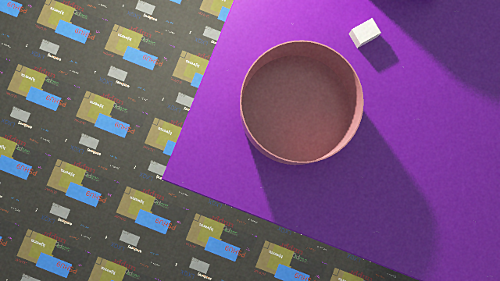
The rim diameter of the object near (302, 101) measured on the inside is 0.174m.
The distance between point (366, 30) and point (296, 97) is 0.149m.
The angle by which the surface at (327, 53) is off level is 90°.
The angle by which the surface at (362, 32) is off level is 0°.
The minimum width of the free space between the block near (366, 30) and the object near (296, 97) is 0.052m.
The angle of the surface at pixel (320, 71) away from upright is 90°.
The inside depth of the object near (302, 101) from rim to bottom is 0.082m.
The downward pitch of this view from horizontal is 85°.
